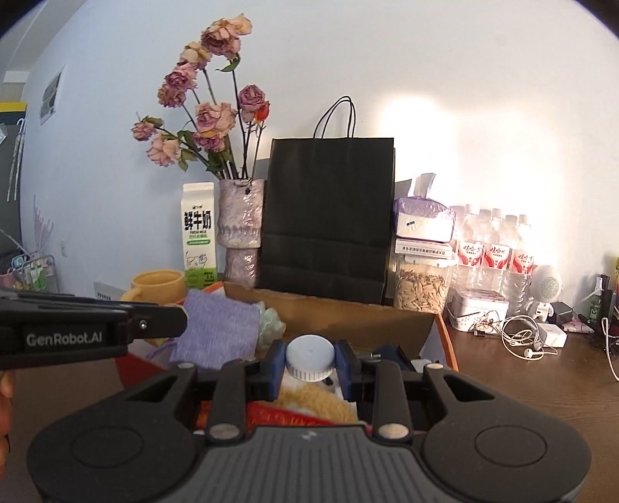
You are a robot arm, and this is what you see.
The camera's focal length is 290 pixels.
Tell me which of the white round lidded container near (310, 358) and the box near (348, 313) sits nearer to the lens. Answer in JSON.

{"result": "white round lidded container"}

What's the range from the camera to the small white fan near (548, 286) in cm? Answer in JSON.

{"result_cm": 45.1}

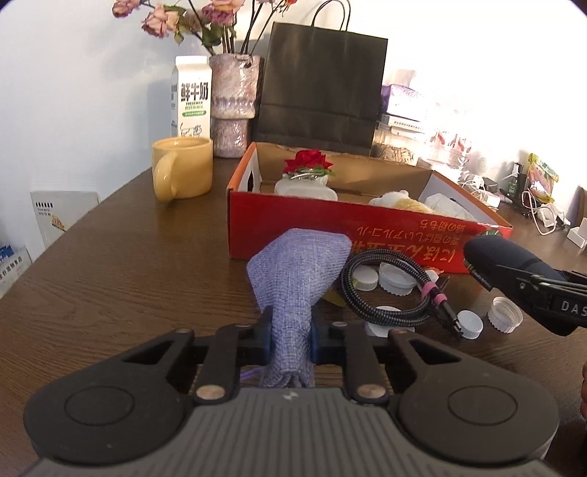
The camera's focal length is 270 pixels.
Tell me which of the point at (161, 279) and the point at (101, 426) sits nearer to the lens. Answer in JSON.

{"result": "point at (101, 426)"}

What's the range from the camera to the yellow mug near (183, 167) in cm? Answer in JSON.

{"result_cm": 35.2}

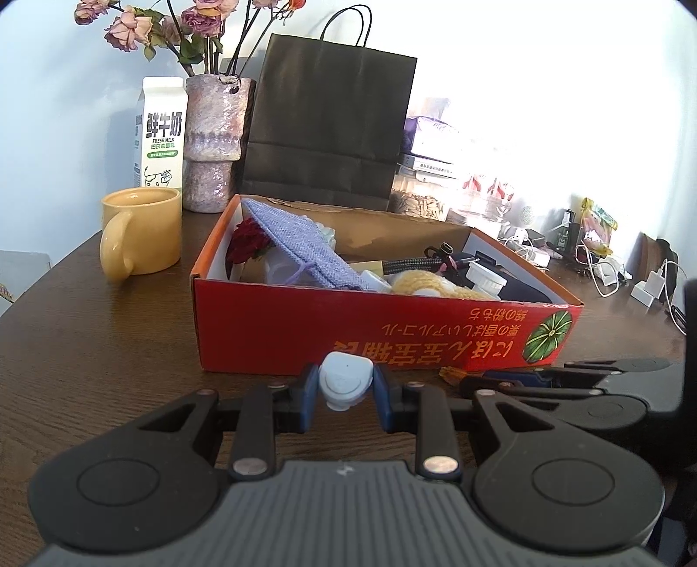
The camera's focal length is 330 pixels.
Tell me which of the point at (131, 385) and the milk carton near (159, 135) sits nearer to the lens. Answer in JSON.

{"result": "point at (131, 385)"}

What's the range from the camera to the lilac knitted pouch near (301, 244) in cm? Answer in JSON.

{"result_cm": 24.6}

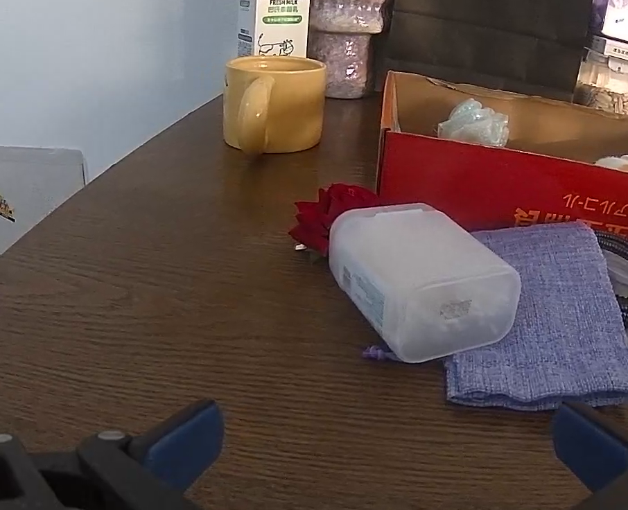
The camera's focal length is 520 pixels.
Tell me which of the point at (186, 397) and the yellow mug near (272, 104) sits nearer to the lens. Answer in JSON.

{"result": "point at (186, 397)"}

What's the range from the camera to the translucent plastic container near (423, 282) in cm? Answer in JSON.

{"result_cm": 21.4}

